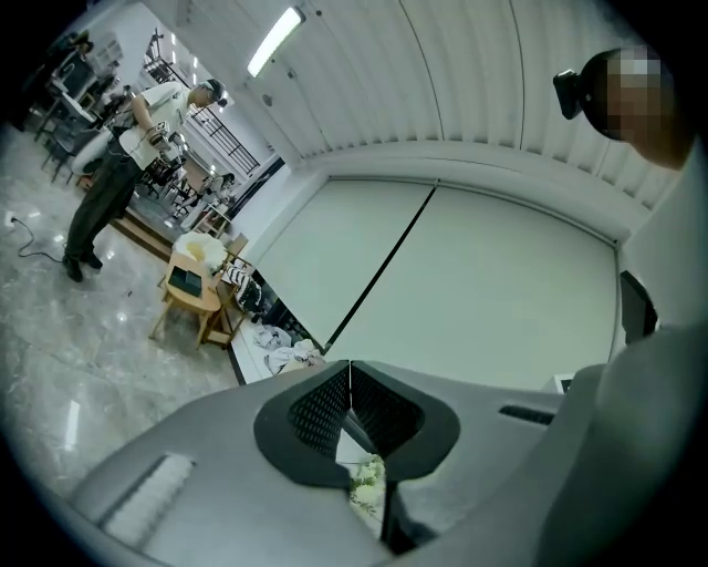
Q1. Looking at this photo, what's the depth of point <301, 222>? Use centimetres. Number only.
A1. 222.8

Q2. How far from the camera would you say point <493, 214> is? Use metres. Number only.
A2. 1.075

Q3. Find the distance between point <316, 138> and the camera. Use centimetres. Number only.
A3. 223.7

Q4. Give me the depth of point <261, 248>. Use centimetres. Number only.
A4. 223.9

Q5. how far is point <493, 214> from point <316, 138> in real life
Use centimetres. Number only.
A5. 275.2

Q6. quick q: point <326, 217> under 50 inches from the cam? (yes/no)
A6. No

